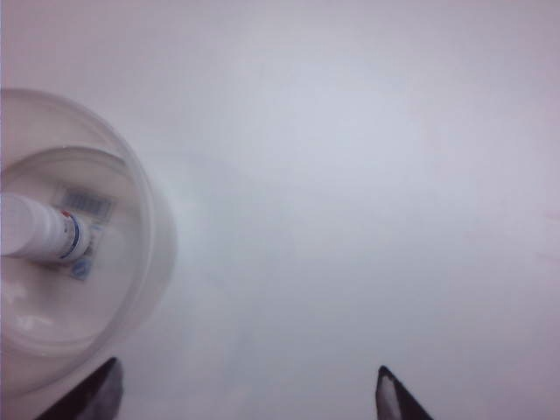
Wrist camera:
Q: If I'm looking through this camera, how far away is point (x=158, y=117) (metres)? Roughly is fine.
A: roughly 0.28 m
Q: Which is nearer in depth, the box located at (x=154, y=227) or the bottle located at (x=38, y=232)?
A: the bottle
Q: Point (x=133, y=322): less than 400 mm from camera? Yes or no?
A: yes
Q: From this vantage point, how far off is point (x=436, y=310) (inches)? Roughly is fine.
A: roughly 10 in
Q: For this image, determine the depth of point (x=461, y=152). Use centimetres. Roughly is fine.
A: roughly 28 cm
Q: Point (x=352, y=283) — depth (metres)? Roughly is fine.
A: roughly 0.27 m
